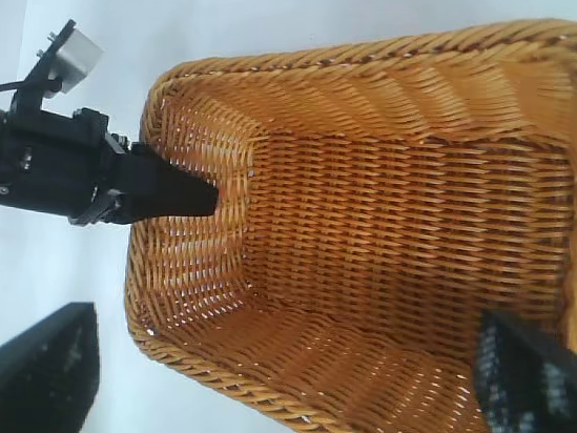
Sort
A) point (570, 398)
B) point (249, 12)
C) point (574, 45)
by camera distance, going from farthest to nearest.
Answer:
point (249, 12), point (574, 45), point (570, 398)

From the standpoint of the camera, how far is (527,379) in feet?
0.331

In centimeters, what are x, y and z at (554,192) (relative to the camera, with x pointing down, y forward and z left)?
(-1.2, 26.6, -13.1)

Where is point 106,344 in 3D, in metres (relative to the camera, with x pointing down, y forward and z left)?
(0.119, 0.510, 0.169)

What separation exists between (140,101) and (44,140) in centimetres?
21.8

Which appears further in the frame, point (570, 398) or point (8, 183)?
point (8, 183)

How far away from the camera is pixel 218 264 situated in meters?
0.387

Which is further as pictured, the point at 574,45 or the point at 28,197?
the point at 28,197

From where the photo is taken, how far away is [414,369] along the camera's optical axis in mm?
293

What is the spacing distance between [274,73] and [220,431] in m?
0.272

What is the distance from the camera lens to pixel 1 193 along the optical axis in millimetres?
283

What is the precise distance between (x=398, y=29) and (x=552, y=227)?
149mm

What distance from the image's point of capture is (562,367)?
9.3cm

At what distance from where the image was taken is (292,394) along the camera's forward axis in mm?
278

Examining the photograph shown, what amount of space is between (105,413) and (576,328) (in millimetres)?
435

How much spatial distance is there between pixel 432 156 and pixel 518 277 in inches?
3.15

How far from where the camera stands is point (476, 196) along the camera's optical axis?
290 mm

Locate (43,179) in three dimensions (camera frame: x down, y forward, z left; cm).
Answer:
(-2.0, 28.7, 12.9)

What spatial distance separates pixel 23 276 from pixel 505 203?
0.538m

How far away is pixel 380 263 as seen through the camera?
324 millimetres

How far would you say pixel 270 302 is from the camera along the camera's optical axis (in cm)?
37.7

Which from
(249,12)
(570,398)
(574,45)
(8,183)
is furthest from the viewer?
(249,12)

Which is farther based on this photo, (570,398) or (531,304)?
(531,304)
